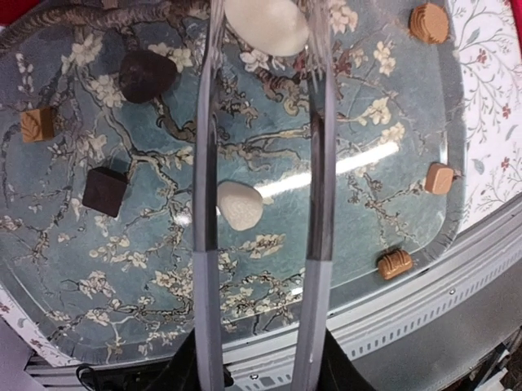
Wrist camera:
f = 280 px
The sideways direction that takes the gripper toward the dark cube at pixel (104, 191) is left.
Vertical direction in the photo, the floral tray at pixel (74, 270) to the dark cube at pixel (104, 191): up.
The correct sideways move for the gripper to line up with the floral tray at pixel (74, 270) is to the left.
